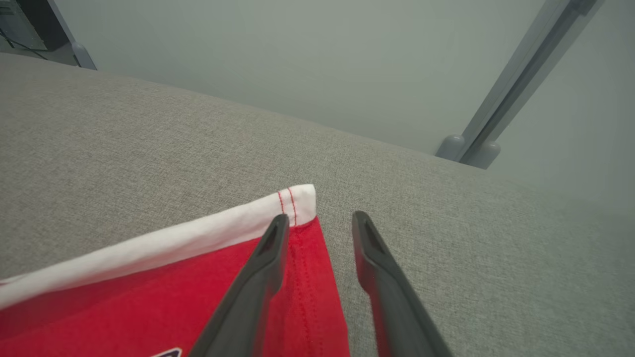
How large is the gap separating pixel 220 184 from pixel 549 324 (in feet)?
0.728

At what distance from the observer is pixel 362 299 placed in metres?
0.133

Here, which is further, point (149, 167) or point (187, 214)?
point (149, 167)

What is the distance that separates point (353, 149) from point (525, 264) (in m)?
0.149

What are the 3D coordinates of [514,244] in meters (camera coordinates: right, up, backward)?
(0.138, -0.032, -0.168)

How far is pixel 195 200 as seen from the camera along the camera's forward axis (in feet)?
0.534

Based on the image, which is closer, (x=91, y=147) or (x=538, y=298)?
(x=538, y=298)

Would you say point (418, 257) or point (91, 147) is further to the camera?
point (91, 147)

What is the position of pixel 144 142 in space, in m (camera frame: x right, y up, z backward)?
(-0.139, 0.046, -0.195)

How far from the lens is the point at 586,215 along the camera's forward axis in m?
0.200

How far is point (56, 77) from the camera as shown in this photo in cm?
25.2

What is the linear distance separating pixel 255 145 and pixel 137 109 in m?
0.122

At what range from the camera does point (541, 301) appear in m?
0.143

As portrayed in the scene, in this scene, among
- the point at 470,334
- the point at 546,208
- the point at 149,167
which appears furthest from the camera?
the point at 546,208

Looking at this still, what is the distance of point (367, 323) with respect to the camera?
4.95 inches

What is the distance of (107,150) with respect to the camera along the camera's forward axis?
18.5 cm

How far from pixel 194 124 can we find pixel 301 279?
0.555ft

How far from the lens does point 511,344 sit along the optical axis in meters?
0.126

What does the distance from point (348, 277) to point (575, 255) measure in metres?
0.172

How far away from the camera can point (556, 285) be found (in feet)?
0.496

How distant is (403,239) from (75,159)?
0.243 m

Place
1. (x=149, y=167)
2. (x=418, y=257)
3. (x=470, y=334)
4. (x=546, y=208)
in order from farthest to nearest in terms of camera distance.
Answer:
(x=546, y=208) > (x=149, y=167) > (x=418, y=257) > (x=470, y=334)

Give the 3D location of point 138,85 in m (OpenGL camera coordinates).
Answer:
(-0.190, 0.120, -0.254)
